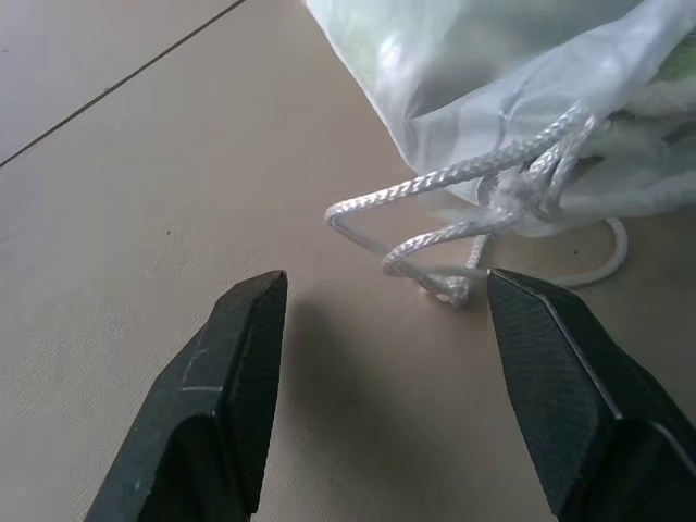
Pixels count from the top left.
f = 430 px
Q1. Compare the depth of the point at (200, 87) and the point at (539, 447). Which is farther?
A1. the point at (200, 87)

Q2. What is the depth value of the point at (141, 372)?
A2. 4 in

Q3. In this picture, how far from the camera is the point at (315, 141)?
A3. 5 in

